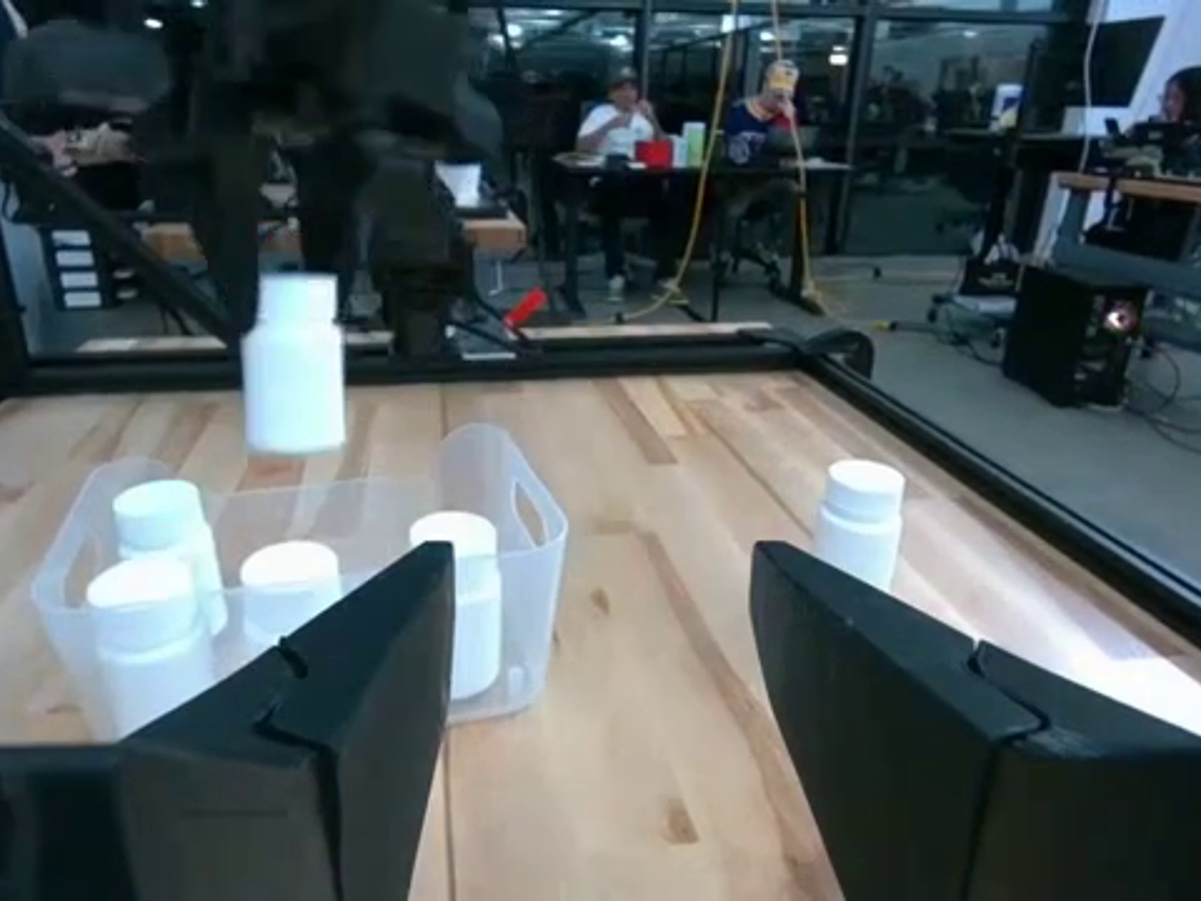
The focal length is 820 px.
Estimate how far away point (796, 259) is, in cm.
477.7
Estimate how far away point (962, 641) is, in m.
0.08
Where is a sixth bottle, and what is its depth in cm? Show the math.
Location: (859, 524)
Endpoints: (817, 513), (902, 531)
Size in the image = √((902 − 817)² + (531 − 513)²) = 87 px
Real size ≈ 4.1 cm
Distance = focal length × real size ÷ size in the image = 820 × 4.1 ÷ 87 = 38.6 cm
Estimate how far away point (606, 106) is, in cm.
389.5
